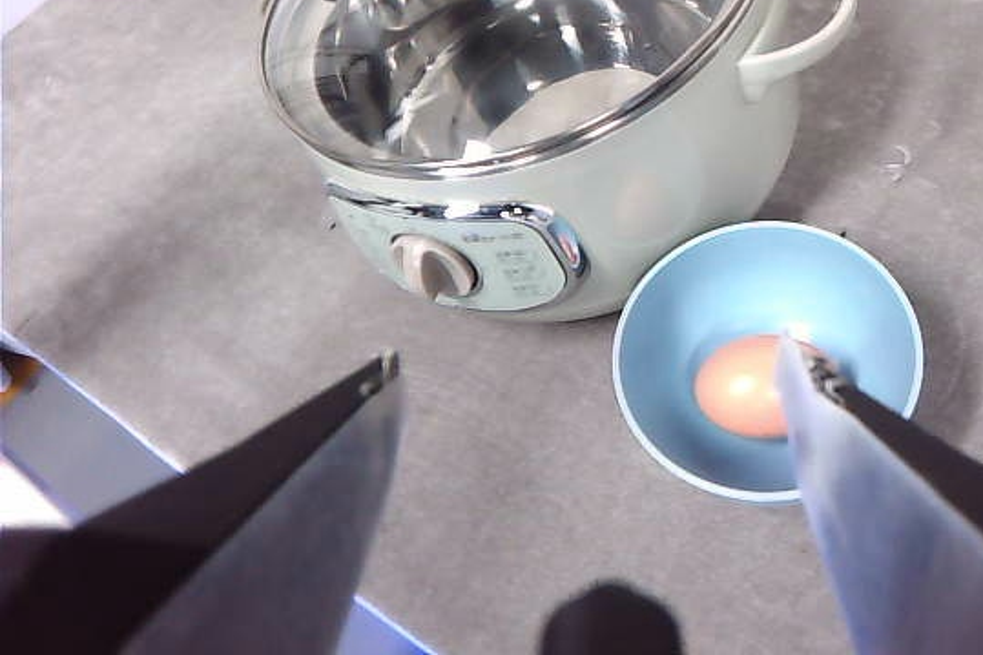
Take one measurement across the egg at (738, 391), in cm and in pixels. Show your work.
True span ≈ 3.9 cm
Edges: (735, 340), (741, 434)
Span in the image = √((741 − 735)² + (434 − 340)²) = 94 px
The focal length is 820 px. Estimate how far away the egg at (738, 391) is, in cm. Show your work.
Depth = focal length × true span ÷ span in the image = 820 × 3.9 ÷ 94 = 34.0 cm
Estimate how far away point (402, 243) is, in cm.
34.9
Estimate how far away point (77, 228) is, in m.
0.56
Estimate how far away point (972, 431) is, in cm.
34.0
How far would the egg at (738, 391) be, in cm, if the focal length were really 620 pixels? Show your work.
Depth = focal length × true span ÷ span in the image = 620 × 3.9 ÷ 94 = 25.7 cm
